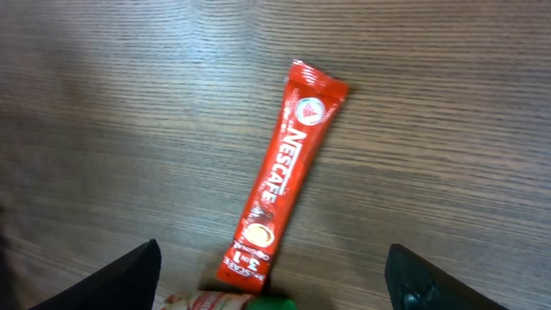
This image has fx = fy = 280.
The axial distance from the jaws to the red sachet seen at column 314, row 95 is 7.8 centimeters.
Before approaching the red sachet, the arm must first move 2.2 centimeters to the right and 3.7 centimeters up.
